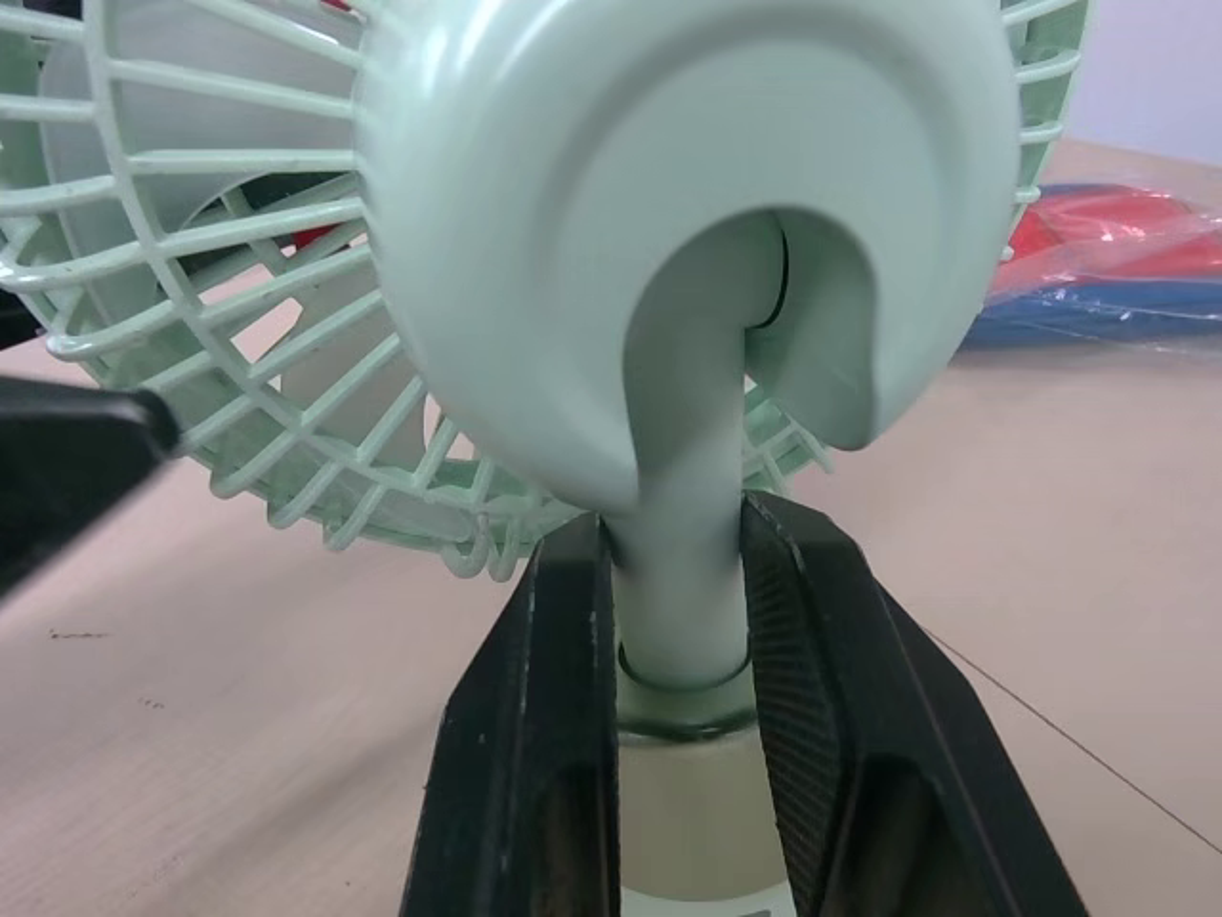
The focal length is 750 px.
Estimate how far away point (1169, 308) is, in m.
0.296
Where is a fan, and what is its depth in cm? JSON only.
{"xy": [655, 249], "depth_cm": 5.4}
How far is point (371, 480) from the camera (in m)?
0.089
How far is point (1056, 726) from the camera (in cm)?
19.6
